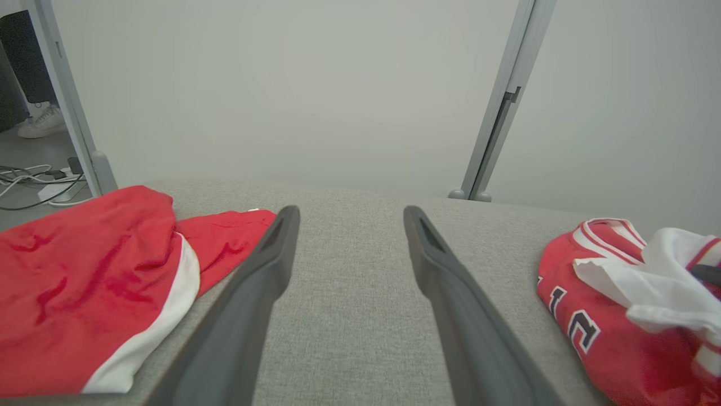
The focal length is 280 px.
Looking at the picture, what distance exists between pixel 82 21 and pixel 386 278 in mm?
854

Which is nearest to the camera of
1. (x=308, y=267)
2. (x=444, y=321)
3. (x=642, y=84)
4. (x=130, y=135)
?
(x=444, y=321)

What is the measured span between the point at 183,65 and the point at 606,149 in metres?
1.01

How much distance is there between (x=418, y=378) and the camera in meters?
0.18

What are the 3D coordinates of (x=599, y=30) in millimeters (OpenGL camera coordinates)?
(480, 334, -522)

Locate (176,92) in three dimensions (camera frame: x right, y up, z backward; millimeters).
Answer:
(-434, 248, -637)

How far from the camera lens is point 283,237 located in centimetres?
8.5

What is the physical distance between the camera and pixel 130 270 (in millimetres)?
191

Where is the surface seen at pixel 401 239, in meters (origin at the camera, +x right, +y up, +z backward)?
(0.046, -0.047, -0.306)

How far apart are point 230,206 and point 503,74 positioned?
0.59m

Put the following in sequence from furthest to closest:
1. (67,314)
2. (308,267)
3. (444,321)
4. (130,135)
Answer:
(130,135) → (308,267) → (67,314) → (444,321)

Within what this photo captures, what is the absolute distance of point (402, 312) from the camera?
0.22 m

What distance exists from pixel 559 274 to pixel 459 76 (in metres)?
0.48

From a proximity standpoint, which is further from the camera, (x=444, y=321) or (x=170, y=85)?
(x=170, y=85)

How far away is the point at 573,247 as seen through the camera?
0.27m

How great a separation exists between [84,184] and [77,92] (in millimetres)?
527

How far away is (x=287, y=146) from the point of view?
687 mm

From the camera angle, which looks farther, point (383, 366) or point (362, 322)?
point (362, 322)

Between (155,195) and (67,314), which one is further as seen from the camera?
(155,195)

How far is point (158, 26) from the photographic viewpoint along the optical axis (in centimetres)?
56.9

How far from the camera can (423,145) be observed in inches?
26.13

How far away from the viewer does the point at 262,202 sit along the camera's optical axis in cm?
35.8

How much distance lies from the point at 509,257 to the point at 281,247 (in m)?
0.28
